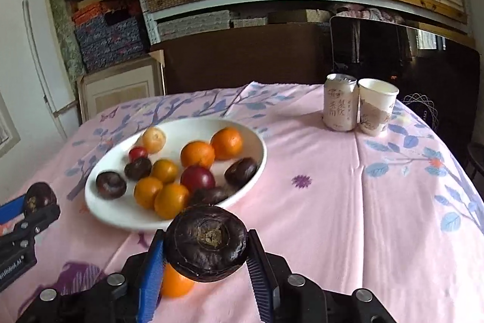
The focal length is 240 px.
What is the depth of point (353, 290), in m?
0.156
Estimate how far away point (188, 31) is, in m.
1.071
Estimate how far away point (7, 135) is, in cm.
97.8
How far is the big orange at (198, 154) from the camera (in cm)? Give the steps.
Actual size ≈ 4.4 cm
Edges: (181, 153), (214, 155)
Apparent size = sqrt((214 - 181)^2 + (155 - 153)^2) = 33 px
Distance = focal length * actual size / apparent size = 240 * 4.4 / 33 = 32.0 cm
